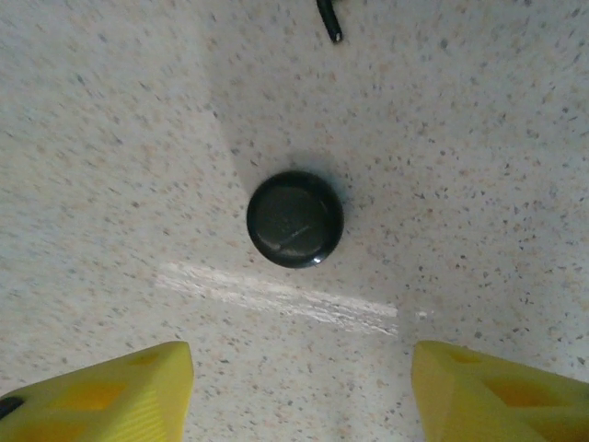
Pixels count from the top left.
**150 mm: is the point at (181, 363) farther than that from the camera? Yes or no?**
no

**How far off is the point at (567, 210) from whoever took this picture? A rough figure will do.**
16 cm

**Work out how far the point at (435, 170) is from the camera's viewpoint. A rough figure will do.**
17 cm

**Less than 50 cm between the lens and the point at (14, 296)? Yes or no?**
yes

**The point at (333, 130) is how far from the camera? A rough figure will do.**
18 cm

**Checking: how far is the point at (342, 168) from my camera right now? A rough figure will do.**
18 cm

